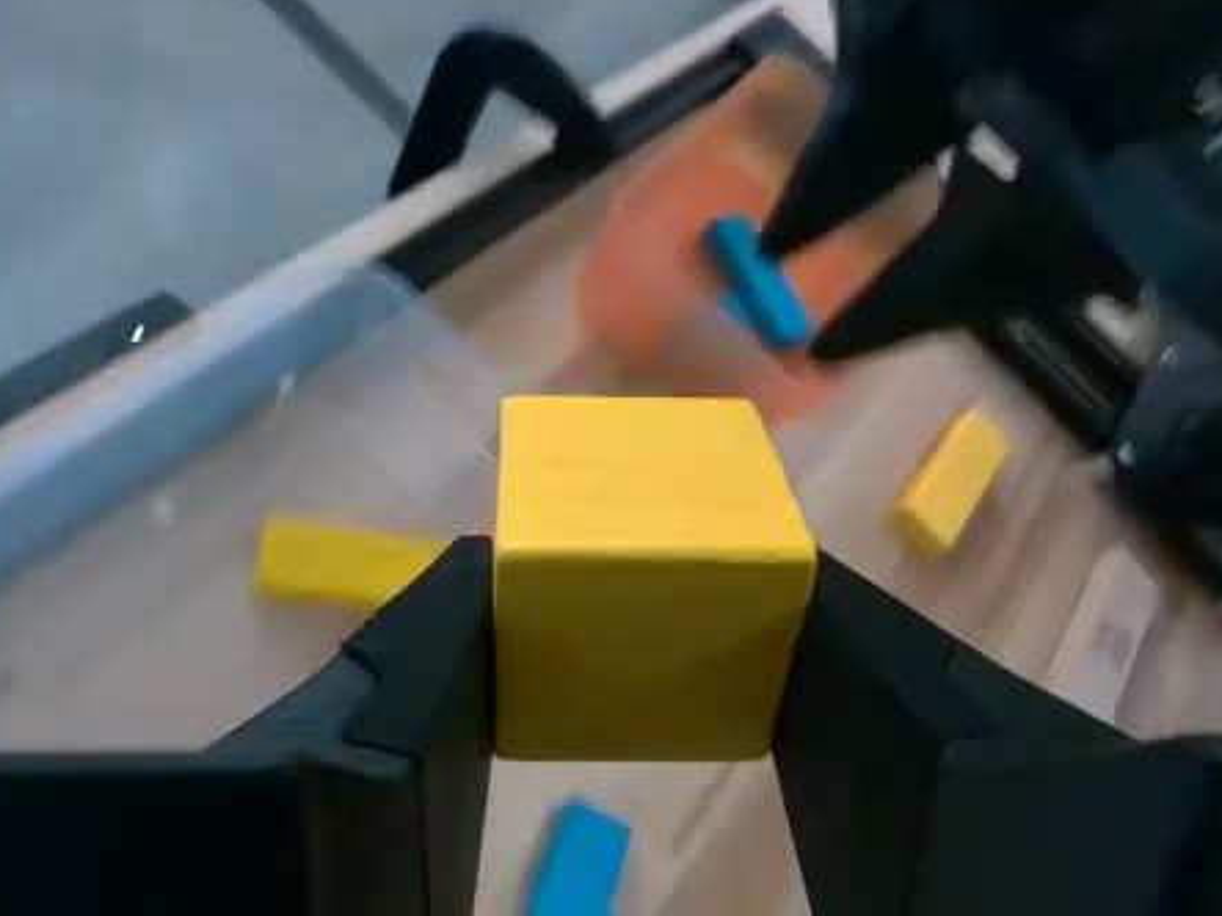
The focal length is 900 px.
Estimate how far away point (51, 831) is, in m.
0.035
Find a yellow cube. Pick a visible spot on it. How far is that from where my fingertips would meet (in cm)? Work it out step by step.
Where the fingertips would meet: pixel (629, 583), depth: about 11.0 cm
Yellow cube: pixel (649, 564), depth: about 8.3 cm
Forward = object depth - fingertip depth = 8.3 - 11.0 = -2.7 cm
Right of the fingertips: about 0.0 cm
Down from the fingertips: about -0.6 cm
Total distance = sqrt(forward^2 + right^2 + down^2) = sqrt((-2.7)^2 + 0.0^2 + (-0.6)^2) = 2.8 cm
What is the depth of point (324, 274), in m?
0.305
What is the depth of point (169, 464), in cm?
31.9
